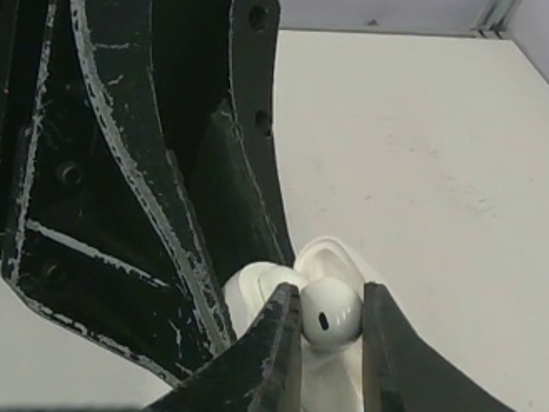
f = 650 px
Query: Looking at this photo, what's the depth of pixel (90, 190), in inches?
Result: Its depth is about 7.5 inches.
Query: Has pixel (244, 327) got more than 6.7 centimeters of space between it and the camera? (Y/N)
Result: Y.
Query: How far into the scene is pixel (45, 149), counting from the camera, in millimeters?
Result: Somewhere near 183 millimeters.
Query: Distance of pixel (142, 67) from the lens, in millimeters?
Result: 177 millimeters from the camera.
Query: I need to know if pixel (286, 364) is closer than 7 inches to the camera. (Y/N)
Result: Y.
